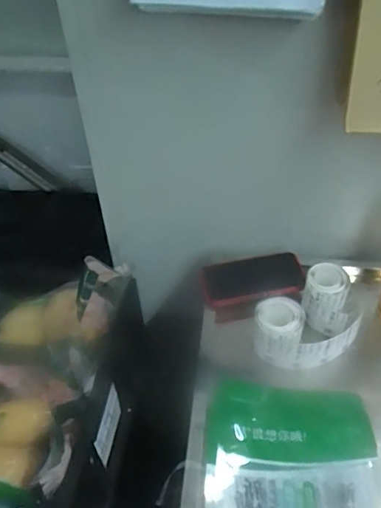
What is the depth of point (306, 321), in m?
0.673
